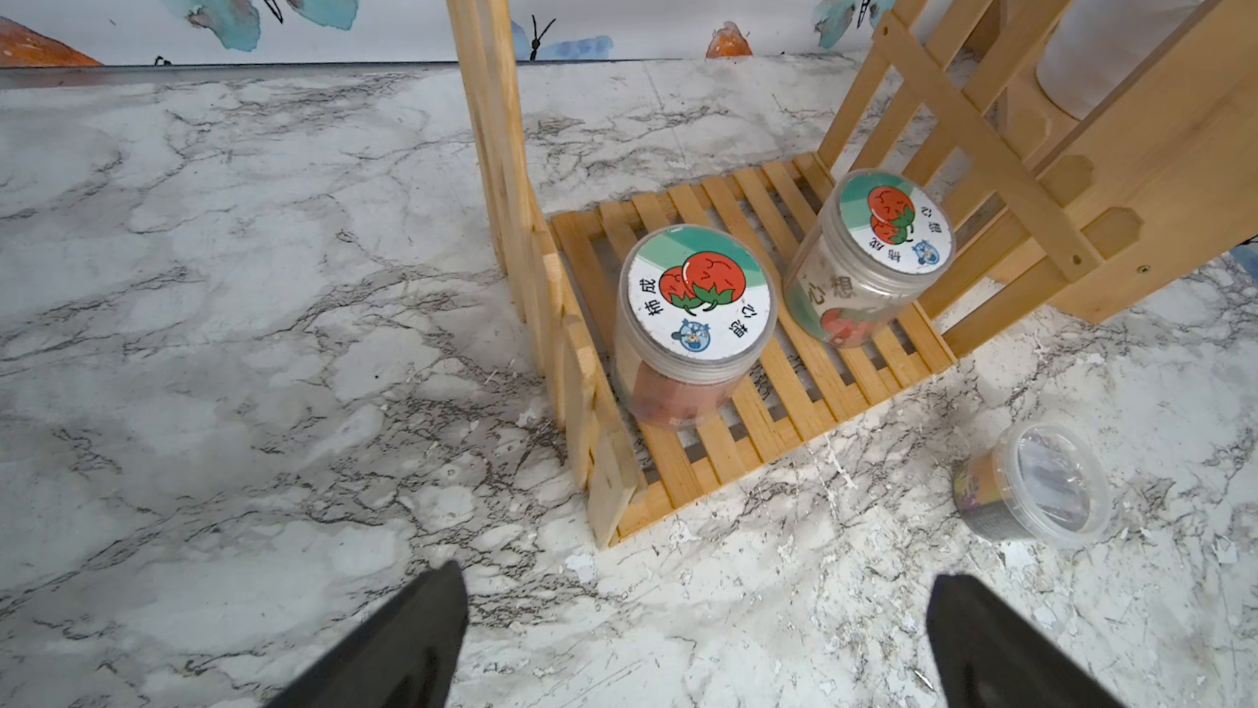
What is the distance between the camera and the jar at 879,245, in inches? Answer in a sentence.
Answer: From the viewpoint of this photo, the jar at 879,245 is 11.7 in away.
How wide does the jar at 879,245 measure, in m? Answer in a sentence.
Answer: The width across the jar at 879,245 works out to 0.073 m.
